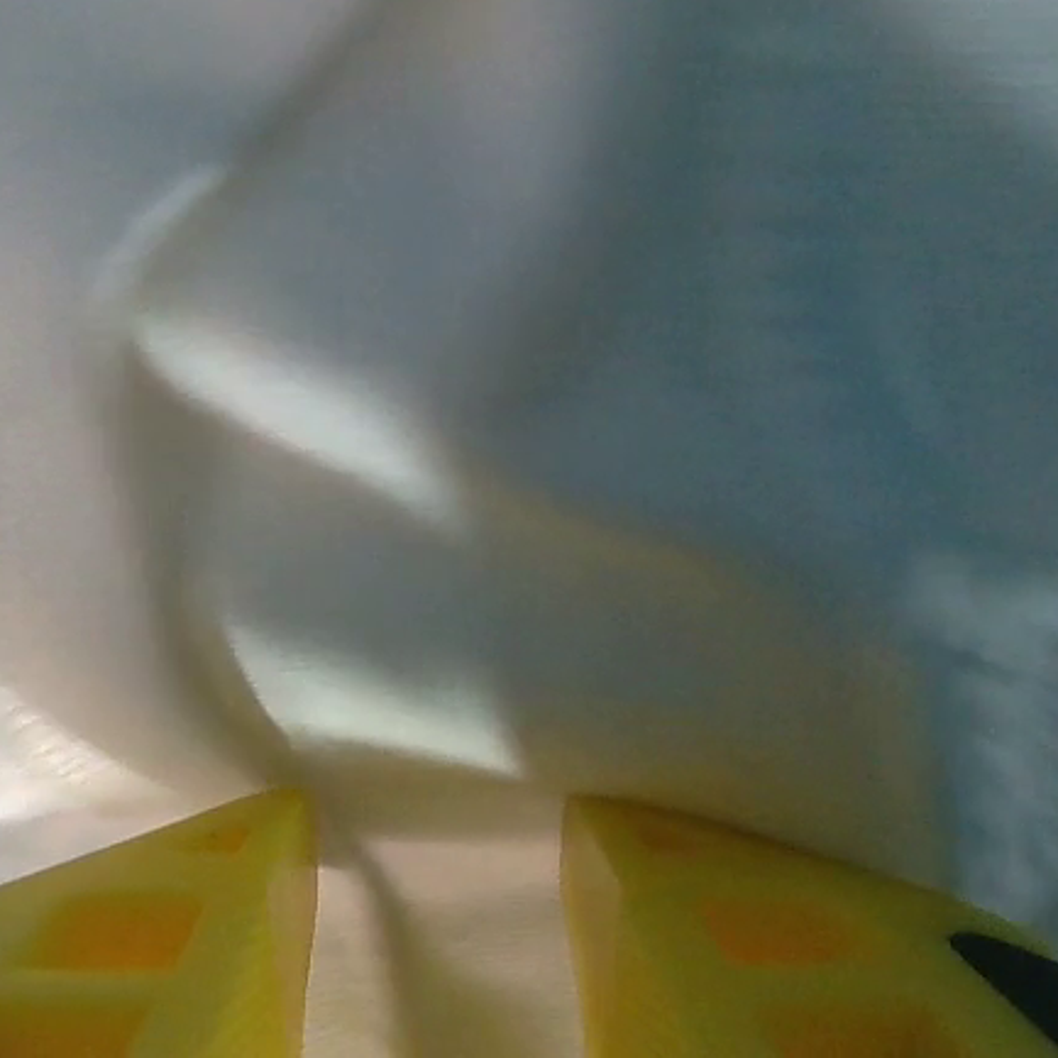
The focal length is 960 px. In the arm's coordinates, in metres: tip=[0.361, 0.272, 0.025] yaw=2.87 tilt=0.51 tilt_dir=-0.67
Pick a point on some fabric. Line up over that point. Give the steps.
Fabric: at (431, 355)
Spot straight below the gripper: (459, 813)
Offset right in the image ≈ -0.003 m
Offset up in the image ≈ 0.046 m
Image right, in the arm's axes = (cos(yaw), sin(yaw)) = (cos(2.87), sin(2.87)) = (-0.963, 0.268)
Image up, in the arm's axes = (-sin(yaw), cos(yaw)) = (-0.268, -0.963)
Move = offset right · image right + offset up · image up = -0.003 · (-0.963, 0.268) + 0.046 · (-0.268, -0.963) = (-0.009, -0.045) m
Target = tip + move = (0.361, 0.272) + (-0.009, -0.045) = (0.352, 0.227) m
Distance to move = √((-0.009)² + (-0.045)²) = 0.046 m
Lined up already (within 0.02 m)? 0.046 ≥ 0.02, so no
